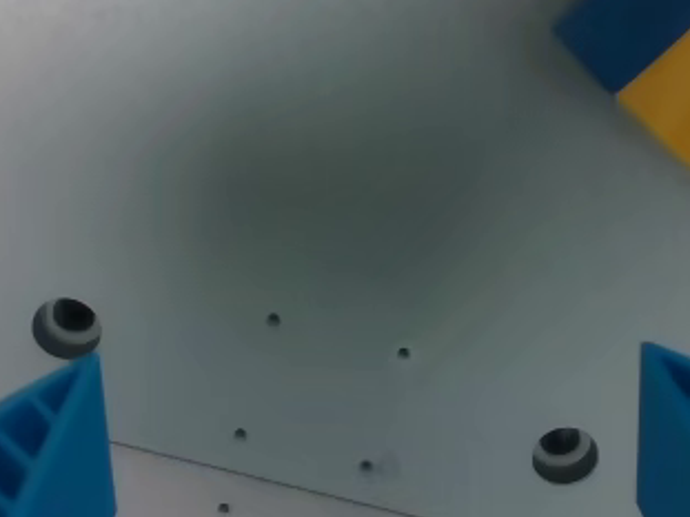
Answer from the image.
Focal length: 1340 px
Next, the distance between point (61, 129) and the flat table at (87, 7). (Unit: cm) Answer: About 3.2 cm
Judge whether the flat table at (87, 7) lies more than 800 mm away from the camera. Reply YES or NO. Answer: NO
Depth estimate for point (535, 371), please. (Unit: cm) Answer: About 36.1 cm
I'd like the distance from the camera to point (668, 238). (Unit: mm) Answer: About 347 mm
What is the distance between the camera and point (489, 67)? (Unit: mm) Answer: About 331 mm
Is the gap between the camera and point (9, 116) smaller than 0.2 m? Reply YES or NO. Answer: NO
